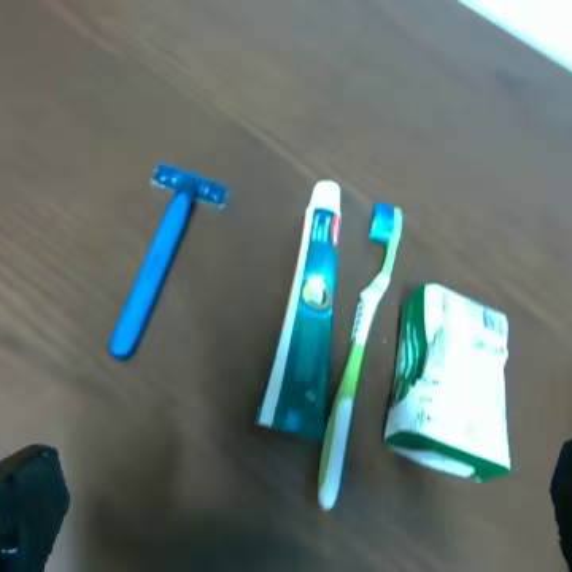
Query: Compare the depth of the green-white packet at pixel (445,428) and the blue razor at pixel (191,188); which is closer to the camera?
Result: green-white packet
